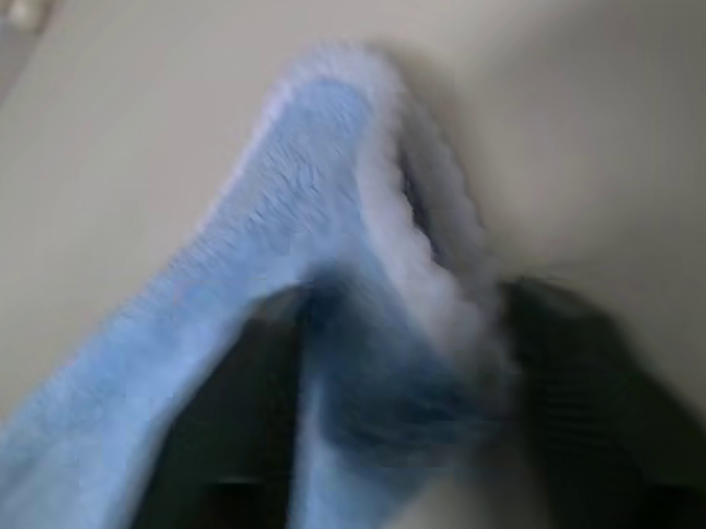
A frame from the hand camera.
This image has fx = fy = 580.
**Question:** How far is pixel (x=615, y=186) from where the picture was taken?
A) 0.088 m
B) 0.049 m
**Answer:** A)

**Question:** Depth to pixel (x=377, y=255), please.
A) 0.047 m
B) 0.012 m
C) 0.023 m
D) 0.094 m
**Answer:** D)

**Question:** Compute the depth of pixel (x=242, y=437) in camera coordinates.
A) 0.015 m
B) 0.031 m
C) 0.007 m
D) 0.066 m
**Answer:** D)

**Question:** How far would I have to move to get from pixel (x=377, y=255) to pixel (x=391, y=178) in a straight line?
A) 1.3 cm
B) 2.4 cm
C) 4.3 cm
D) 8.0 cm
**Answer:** A)

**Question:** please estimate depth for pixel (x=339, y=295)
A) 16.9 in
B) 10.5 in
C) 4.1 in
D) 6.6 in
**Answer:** C)

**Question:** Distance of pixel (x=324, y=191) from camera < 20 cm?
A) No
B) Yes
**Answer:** B)

